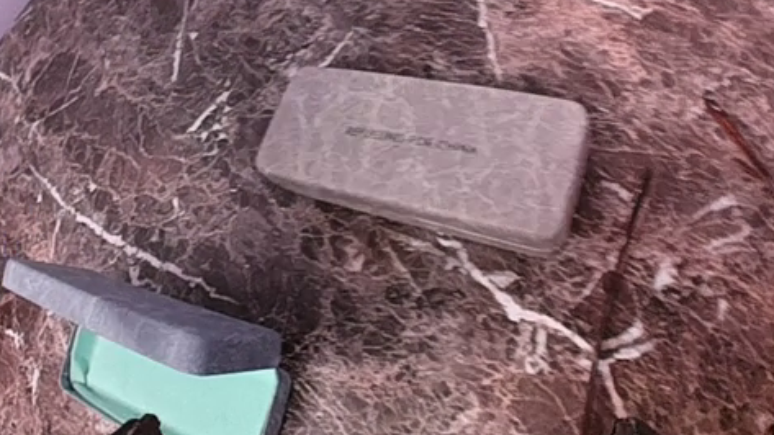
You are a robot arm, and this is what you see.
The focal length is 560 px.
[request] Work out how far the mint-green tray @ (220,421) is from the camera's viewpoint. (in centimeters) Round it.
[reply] 27 centimeters.
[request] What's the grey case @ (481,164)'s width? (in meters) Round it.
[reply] roughly 0.07 meters
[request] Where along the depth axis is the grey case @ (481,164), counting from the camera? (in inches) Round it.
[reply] Depth: 10 inches.
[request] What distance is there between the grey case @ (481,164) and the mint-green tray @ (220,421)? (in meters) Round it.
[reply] Close to 0.19 meters.
